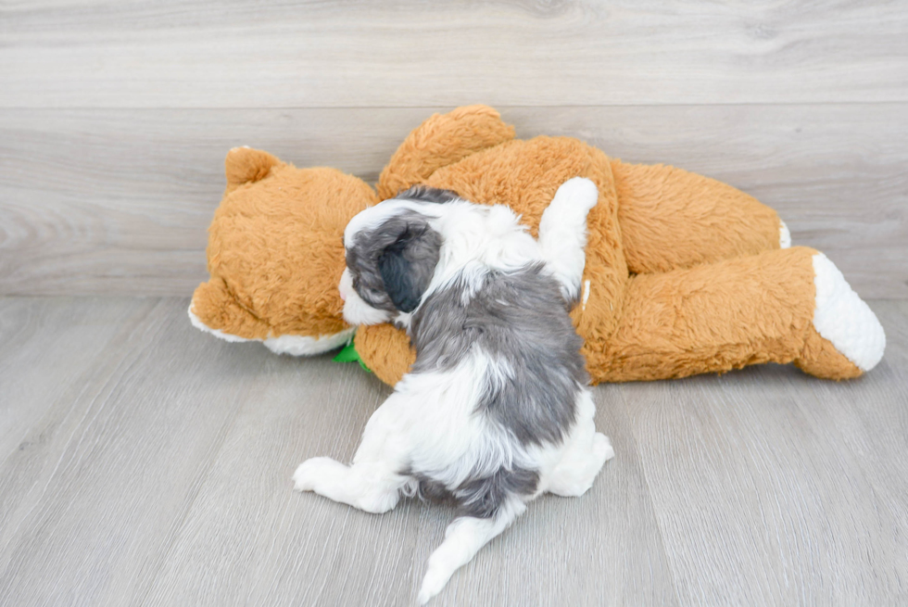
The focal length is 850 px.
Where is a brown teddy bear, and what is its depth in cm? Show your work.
Location: (634, 272)
Edge pixels: (211, 228), (856, 295)
Span in pixels = sqrt((856 - 211)**2 + (295 - 228)**2) = 648 px
Real span ~ 48.0 cm
Depth = focal length * real span / span in pixels = 850 * 48.0 / 648 = 63.0 cm
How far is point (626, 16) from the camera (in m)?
0.64
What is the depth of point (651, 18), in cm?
63.5
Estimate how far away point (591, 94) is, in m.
0.66
